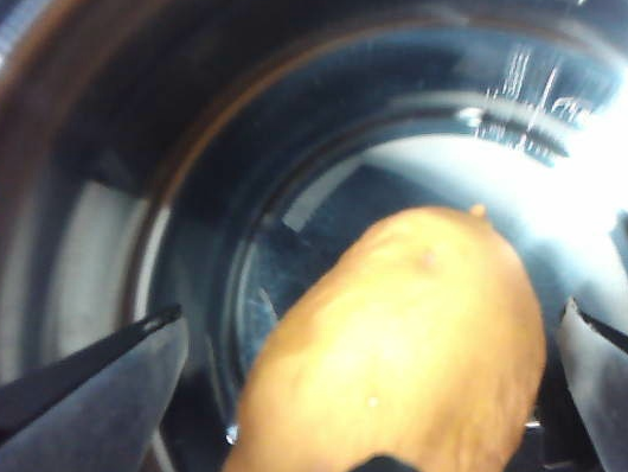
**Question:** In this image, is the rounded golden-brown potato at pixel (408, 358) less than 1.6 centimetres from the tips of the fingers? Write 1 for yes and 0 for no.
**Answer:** 0

